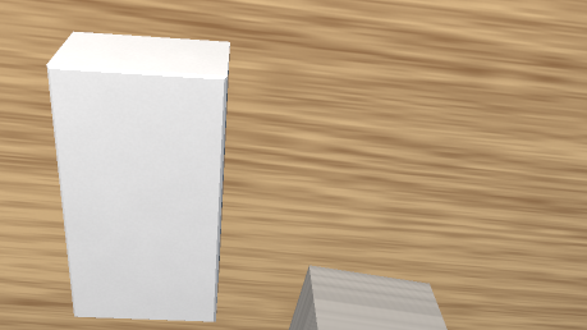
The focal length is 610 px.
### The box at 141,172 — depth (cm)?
It's about 17.0 cm away.

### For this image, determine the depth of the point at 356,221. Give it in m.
Looks like 0.219 m.

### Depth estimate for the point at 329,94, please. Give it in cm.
Estimated at 19.4 cm.

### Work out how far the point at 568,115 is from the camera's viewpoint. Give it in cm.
Roughly 20.3 cm from the viewpoint.

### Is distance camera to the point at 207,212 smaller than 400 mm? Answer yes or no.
yes

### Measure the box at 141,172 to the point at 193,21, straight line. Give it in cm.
Estimated: 4.7 cm.

